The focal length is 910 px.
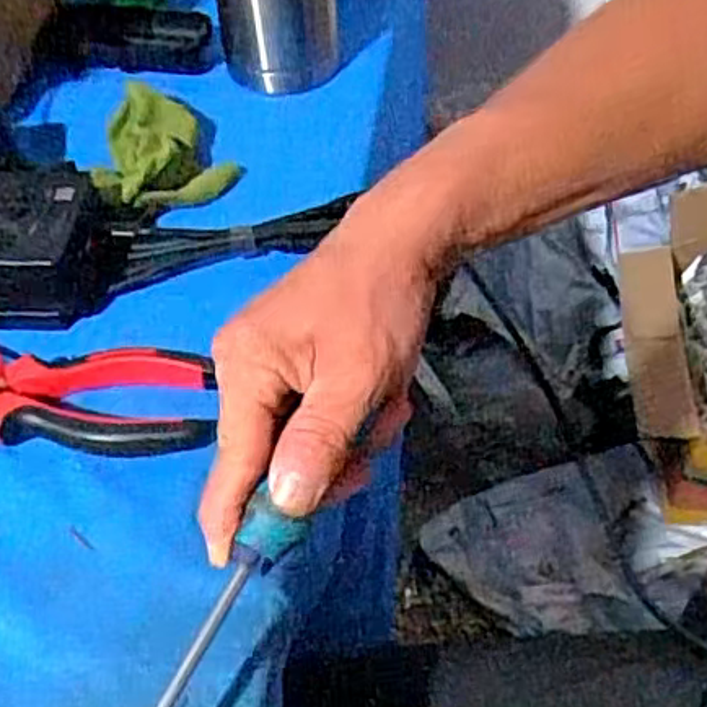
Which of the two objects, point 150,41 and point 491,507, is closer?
point 150,41

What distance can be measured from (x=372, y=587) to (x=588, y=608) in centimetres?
24.1

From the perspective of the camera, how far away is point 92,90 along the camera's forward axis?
0.621 m

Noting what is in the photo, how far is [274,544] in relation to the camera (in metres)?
0.332

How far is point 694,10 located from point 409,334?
0.187m

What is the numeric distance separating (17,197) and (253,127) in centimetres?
19.0

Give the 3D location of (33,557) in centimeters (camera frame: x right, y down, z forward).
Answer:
(-14.1, 9.1, 40.2)

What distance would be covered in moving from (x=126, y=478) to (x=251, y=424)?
0.391 ft

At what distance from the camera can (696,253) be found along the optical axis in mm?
1071

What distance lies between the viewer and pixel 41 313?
1.587 ft

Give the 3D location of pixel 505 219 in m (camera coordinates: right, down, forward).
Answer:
(0.062, -0.054, 0.365)

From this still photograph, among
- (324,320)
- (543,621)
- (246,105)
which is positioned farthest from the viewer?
(543,621)

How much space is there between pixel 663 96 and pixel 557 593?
0.745 meters

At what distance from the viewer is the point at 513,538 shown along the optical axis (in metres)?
1.052

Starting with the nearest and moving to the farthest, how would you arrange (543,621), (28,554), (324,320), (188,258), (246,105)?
(324,320), (28,554), (188,258), (246,105), (543,621)

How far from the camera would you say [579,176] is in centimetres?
37.4

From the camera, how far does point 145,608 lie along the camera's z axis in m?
0.380

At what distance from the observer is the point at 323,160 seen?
65.7 cm

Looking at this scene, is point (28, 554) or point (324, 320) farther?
point (28, 554)

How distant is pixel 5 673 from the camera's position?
14.45 inches

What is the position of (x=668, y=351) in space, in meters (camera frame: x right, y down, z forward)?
(0.339, -0.002, 0.965)

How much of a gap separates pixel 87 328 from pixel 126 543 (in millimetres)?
139
